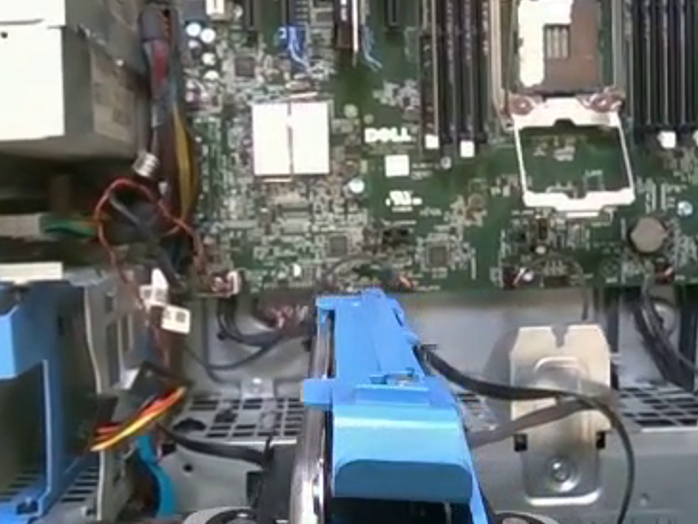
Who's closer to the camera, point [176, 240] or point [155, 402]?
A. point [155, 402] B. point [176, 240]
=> A
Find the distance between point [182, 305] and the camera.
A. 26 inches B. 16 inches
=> B
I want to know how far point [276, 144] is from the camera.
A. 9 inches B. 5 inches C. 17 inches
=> C
